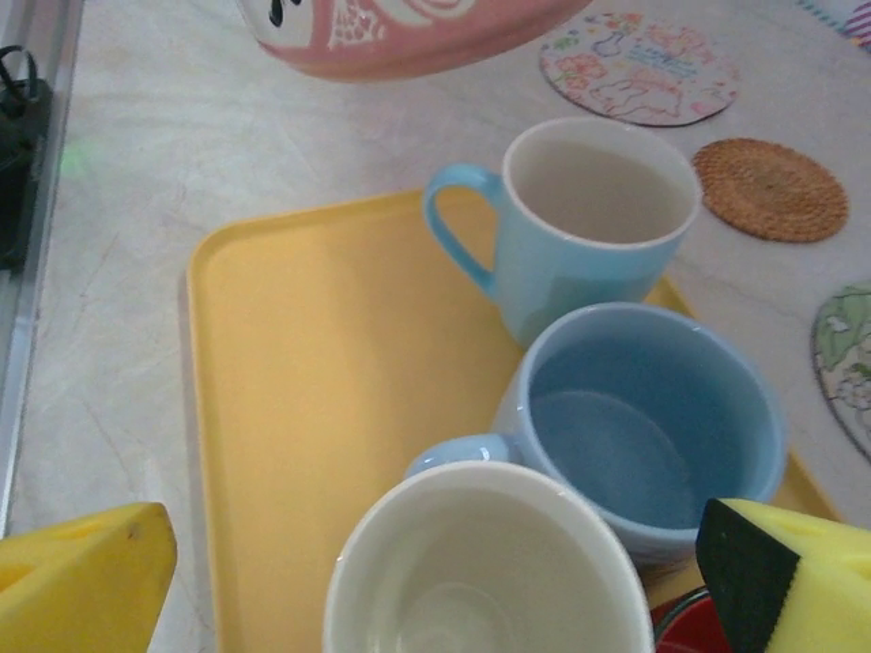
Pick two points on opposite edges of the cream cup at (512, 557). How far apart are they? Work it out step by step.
True size ≈ 7.6 cm
Edge pixels: (339, 557), (628, 557)
Size in the image = 628 - 339 = 289 px
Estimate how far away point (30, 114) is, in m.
0.396
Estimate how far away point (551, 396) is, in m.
0.270
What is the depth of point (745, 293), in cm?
32.9
